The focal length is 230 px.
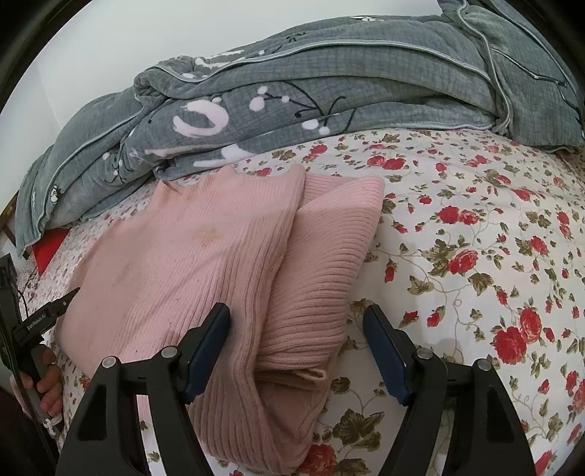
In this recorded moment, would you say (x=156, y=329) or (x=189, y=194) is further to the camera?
(x=189, y=194)

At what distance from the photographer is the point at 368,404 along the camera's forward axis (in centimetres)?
7.9

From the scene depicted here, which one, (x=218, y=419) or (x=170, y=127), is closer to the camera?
(x=218, y=419)

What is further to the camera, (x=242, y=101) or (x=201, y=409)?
(x=242, y=101)

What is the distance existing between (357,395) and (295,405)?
2.8cm

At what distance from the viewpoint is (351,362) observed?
0.320 feet

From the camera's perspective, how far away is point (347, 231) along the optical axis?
0.128 m

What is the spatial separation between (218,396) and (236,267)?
0.234ft

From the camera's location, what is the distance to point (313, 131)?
0.273 metres

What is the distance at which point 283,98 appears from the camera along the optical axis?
0.252m

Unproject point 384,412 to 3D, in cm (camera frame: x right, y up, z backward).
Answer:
(3.8, -7.1, -7.4)

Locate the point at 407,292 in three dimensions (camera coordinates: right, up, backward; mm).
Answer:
(61, -24, -114)

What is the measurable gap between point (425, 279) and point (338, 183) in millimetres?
110

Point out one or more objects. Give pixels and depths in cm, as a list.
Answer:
- large grey-green quilted blanket [329, 81]: 23.0 cm
- floral sheet [475, 238]: 11.9 cm
- pink ribbed sweater [190, 256]: 16.2 cm

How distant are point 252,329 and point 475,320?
0.113 m

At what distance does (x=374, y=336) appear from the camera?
92 mm

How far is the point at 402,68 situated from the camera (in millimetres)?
191

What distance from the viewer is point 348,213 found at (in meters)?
0.138
